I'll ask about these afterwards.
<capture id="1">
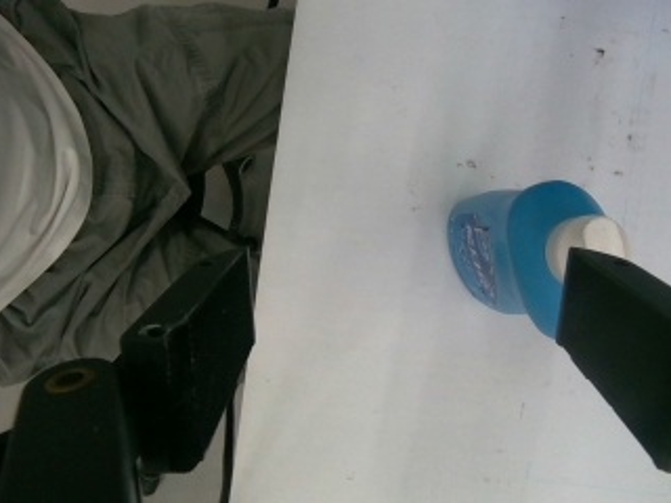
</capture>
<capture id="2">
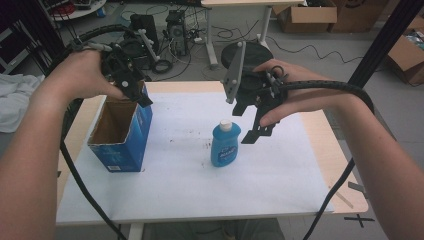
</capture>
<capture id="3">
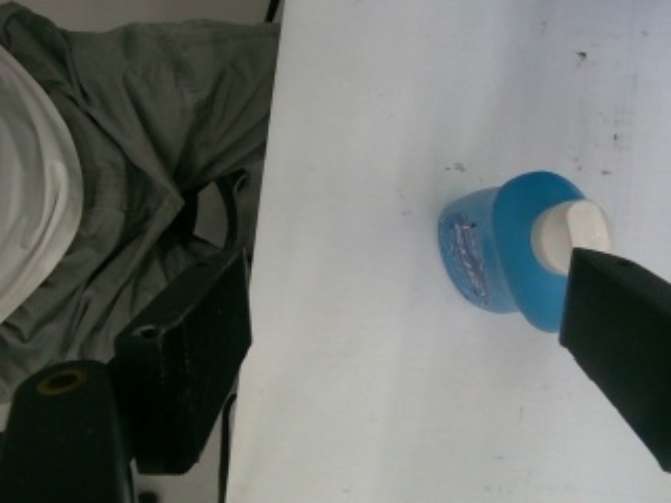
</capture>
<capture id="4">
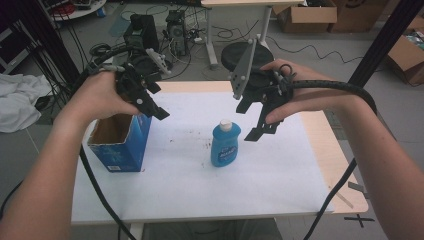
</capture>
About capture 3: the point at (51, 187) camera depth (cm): 46
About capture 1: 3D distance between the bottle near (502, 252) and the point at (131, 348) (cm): 21
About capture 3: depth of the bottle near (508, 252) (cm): 22
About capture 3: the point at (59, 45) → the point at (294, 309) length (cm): 35
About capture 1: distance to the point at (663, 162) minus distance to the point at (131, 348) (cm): 30
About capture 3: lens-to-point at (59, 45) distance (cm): 45
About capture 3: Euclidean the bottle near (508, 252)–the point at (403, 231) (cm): 16
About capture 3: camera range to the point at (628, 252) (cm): 37
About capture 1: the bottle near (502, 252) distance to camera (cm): 24
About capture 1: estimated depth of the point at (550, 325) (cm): 21
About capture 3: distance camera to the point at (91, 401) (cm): 6
